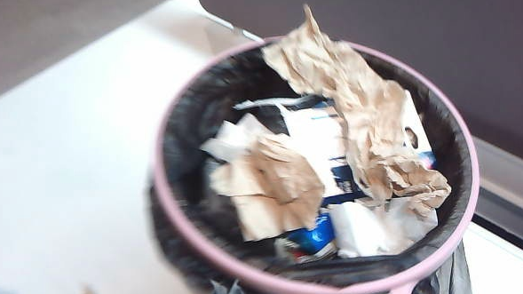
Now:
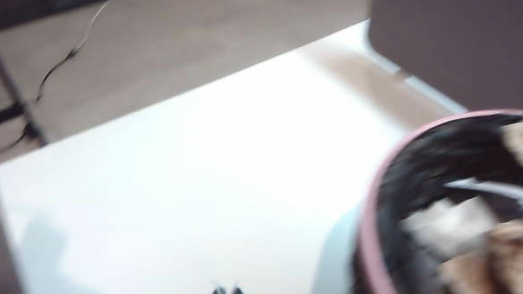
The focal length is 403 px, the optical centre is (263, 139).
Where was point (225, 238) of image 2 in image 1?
[87, 211]
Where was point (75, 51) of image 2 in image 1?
out of view
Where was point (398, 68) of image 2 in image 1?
[233, 23]
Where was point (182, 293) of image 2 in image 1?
[50, 271]
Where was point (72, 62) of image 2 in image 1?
out of view
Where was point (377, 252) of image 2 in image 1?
[165, 170]
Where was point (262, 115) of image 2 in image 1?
[110, 90]
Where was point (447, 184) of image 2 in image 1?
[236, 108]
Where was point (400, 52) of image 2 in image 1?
[230, 8]
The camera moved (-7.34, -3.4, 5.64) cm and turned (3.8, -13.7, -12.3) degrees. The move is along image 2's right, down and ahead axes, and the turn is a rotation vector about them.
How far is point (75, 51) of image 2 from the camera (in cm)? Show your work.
Same point in image 1: out of view, so can't triangulate
Depth ≈ 212.2 cm
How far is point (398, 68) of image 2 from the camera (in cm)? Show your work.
Same point in image 1: (233, 23)
Lens distortion: small
With the camera's turn undone = (233, 23) rotated by (-3.8, 13.7, 12.3) degrees = (352, 56)
Parallax in x = 352 − 398 = -46 px
Pixels from centre = 352 − 263 = 89 px
Depth = (focal length × move right − pixels from centre × move ahead) ÷ parallax = (403 × (-7.34) − 89 × 5.64) ÷ (-46) = (-2958.02 − 501.96) ÷ (-46) = -3459.98 ÷ (-46) = 75.2 cm
